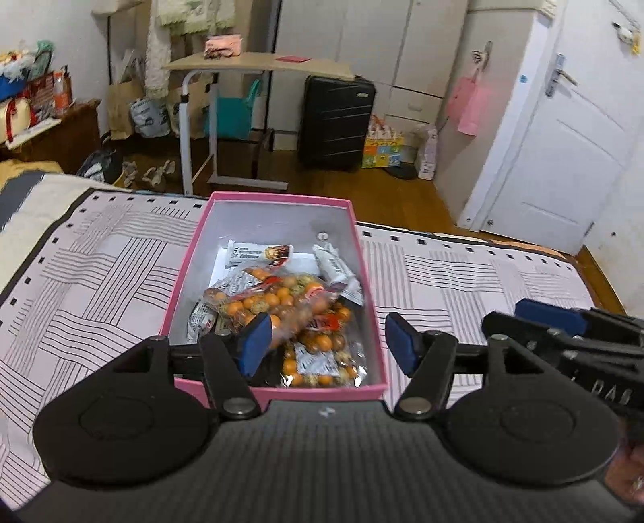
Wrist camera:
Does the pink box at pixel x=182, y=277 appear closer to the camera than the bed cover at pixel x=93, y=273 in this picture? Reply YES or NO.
YES.
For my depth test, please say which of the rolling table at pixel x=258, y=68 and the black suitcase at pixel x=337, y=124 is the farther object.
The black suitcase.
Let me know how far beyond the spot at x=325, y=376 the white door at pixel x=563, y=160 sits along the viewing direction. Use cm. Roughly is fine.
85 centimetres.
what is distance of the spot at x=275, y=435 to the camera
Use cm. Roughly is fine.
5 centimetres.
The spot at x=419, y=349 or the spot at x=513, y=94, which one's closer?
The spot at x=419, y=349.
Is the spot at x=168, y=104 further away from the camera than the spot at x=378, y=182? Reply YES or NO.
NO.
